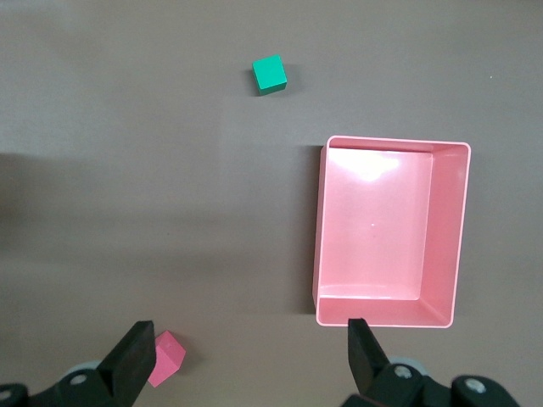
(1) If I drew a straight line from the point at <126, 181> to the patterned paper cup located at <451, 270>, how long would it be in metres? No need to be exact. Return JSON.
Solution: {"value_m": null}
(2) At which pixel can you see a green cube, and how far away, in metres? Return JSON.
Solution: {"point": [270, 75], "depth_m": 0.56}
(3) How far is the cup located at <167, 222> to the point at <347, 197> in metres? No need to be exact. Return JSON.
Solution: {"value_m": null}
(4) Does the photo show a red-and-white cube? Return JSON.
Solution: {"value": false}
